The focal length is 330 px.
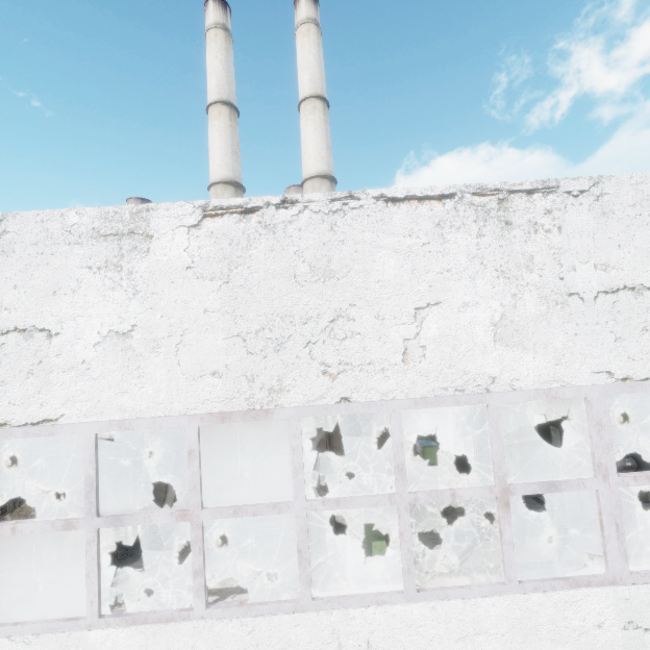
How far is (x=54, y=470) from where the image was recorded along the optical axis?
644 inches

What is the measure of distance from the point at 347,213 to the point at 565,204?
2.95 metres

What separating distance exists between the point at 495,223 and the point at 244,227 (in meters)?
3.36

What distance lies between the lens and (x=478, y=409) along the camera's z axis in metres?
13.0

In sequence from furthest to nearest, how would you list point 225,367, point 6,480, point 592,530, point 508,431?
point 6,480 → point 508,431 → point 592,530 → point 225,367

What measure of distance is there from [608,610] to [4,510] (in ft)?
64.5

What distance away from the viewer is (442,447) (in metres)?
17.1

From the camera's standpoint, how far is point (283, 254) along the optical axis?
14.5 feet

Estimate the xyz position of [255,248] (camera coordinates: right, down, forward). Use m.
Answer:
(-0.92, -1.02, 4.42)

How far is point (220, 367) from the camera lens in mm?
4312

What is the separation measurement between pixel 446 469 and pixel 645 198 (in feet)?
44.1

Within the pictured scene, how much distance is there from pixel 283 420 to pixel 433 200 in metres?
19.8

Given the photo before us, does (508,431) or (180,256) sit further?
(508,431)

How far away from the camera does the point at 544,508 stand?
11.1 meters

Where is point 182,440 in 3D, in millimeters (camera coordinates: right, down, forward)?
(-5072, 4103, 11957)

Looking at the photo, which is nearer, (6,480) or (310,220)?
(310,220)

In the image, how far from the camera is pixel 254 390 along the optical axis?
429cm

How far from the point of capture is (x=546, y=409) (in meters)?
14.6

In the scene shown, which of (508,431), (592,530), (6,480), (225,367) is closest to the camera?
(225,367)

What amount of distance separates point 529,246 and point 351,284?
245 cm

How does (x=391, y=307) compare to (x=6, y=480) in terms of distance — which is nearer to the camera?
(x=391, y=307)

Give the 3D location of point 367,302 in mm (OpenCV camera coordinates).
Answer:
(557, -297, 4378)

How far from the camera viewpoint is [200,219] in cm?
444
